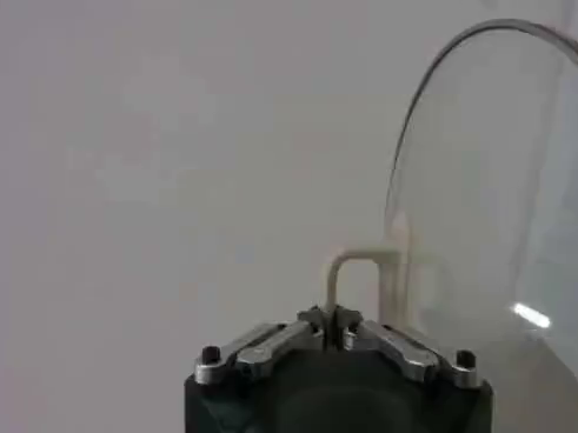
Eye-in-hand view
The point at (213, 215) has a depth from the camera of 22.8 inches.
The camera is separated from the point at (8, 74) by 22.1 inches.
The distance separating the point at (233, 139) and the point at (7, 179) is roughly 13.1 inches.
